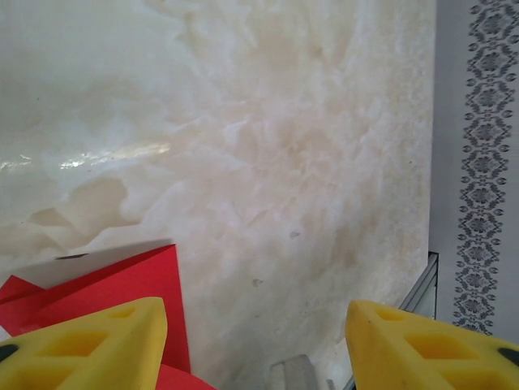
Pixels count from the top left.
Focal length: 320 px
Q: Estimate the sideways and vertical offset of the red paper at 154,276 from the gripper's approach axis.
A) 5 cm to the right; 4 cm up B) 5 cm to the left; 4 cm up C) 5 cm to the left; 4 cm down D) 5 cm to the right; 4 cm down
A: C
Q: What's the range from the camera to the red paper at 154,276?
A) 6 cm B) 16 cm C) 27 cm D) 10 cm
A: B
